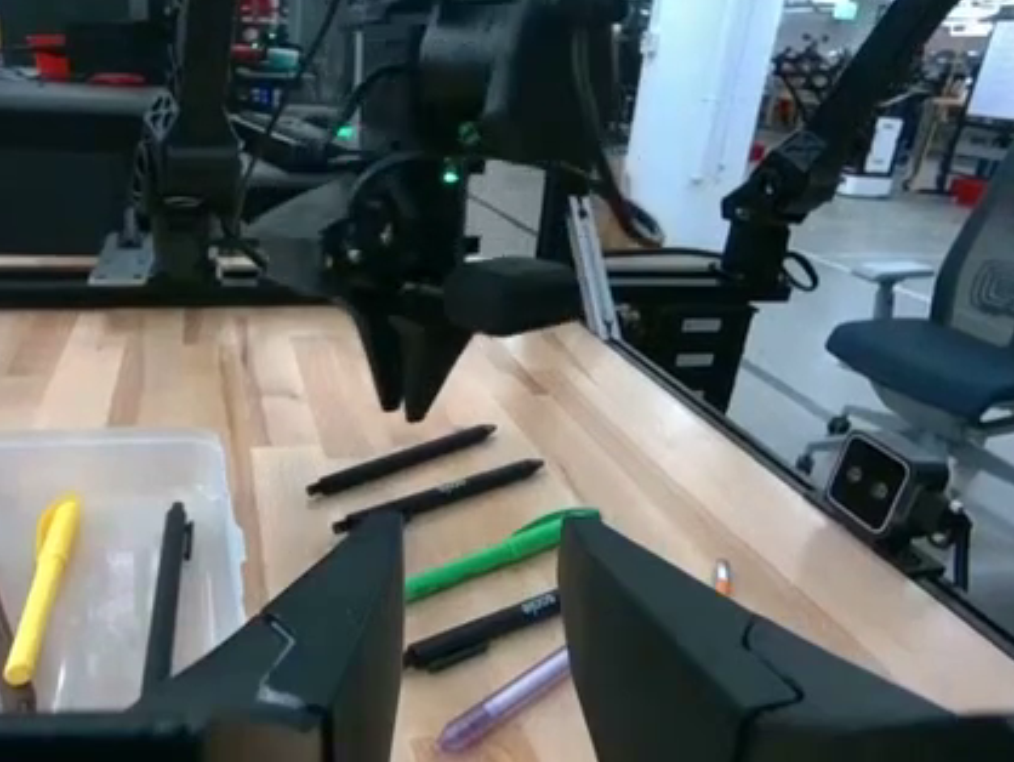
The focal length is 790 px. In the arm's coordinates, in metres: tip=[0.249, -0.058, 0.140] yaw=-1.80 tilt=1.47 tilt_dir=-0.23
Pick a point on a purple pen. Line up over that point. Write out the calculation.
Purple pen: at (537, 680)
Spot straight below the gripper: below the picture
Offset right in the picture ≈ 0.052 m
Offset up in the picture ≈ 0.151 m
Picture right, in the arm's axes = (cos(yaw), sin(yaw)) = (cos(-1.80), sin(-1.80)) = (-0.227, -0.974)
Picture up, in the arm's axes = (-sin(yaw), cos(yaw)) = (0.974, -0.227)
Move = offset right × picture right + offset up × picture up = 0.052 × (-0.227, -0.974) + 0.151 × (0.974, -0.227) = (0.135, -0.085) m
Goal = tip + move = (0.249, -0.058) + (0.135, -0.085) = (0.384, -0.143) m
Distance to move = √(0.135² + (-0.085)²) = 0.160 m
Lined up before the move (within 0.02 m)? 0.160 ≥ 0.02, so no
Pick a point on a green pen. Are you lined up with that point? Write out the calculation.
Green pen: at (537, 537)
Spot straight below the gripper: below the picture
Offset right in the picture ≈ 0.067 m
Offset up in the picture ≈ 0.256 m
Picture right, in the arm's axes = (cos(yaw), sin(yaw)) = (cos(-1.80), sin(-1.80)) = (-0.227, -0.974)
Picture up, in the arm's axes = (-sin(yaw), cos(yaw)) = (0.974, -0.227)
Move = offset right × picture right + offset up × picture up = 0.067 × (-0.227, -0.974) + 0.256 × (0.974, -0.227) = (0.234, -0.123) m
Goal = tip + move = (0.249, -0.058) + (0.234, -0.123) = (0.483, -0.181) m
Distance to move = √(0.234² + (-0.123)²) = 0.264 m
Lined up (within 0.02 m)? 0.264 ≥ 0.02, so no
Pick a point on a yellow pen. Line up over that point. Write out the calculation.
Yellow pen: at (61, 515)
Spot straight below the gripper: below the picture
Offset right in the picture ≈ -0.168 m
Offset up in the picture ≈ 0.224 m
Picture right, in the arm's axes = (cos(yaw), sin(yaw)) = (cos(-1.80), sin(-1.80)) = (-0.227, -0.974)
Picture up, in the arm's axes = (-sin(yaw), cos(yaw)) = (0.974, -0.227)
Move = offset right × picture right + offset up × picture up = -0.168 × (-0.227, -0.974) + 0.224 × (0.974, -0.227) = (0.256, 0.113) m
Goal = tip + move = (0.249, -0.058) + (0.256, 0.113) = (0.505, 0.055) m
Distance to move = √(0.256² + 0.113²) = 0.280 m
Lined up before the move (within 0.02 m)? 0.280 ≥ 0.02, so no
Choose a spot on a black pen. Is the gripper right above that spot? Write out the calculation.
Black pen: at (471, 486)
Spot straight below the gripper: below the picture
Offset right in the picture ≈ 0.035 m
Offset up in the picture ≈ 0.307 m
Picture right, in the arm's axes = (cos(yaw), sin(yaw)) = (cos(-1.80), sin(-1.80)) = (-0.227, -0.974)
Picture up, in the arm's axes = (-sin(yaw), cos(yaw)) = (0.974, -0.227)
Move = offset right × picture right + offset up × picture up = 0.035 × (-0.227, -0.974) + 0.307 × (0.974, -0.227) = (0.291, -0.104) m
Goal = tip + move = (0.249, -0.058) + (0.291, -0.104) = (0.540, -0.162) m
Distance to move = √(0.291² + (-0.104)²) = 0.309 m
Lined up (within 0.02 m)? 0.309 ≥ 0.02, so no
